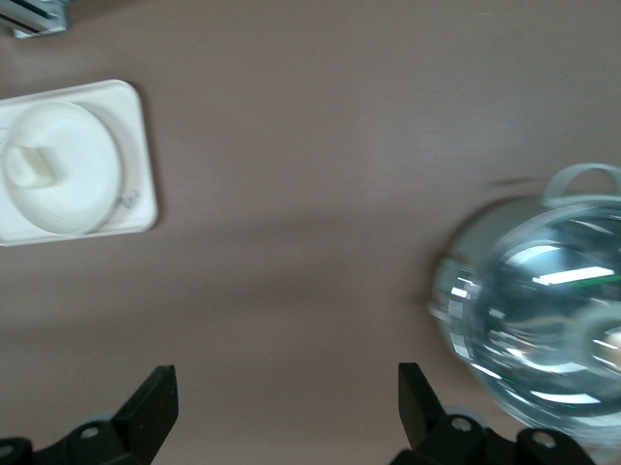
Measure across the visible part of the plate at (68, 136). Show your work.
True size ~ 20.1 cm
Opposite edges: (61, 102), (61, 234)
Size in the image = 234 - 102 = 132 px
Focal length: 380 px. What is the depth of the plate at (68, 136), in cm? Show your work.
Distance = focal length * true size / size in the image = 380 * 20.1 / 132 = 57.9 cm
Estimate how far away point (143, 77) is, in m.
0.536
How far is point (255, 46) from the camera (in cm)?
50.5
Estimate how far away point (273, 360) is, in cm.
56.3
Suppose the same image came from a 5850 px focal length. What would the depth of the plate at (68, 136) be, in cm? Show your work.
Distance = focal length * true size / size in the image = 5850 * 20.1 / 132 = 890.8 cm
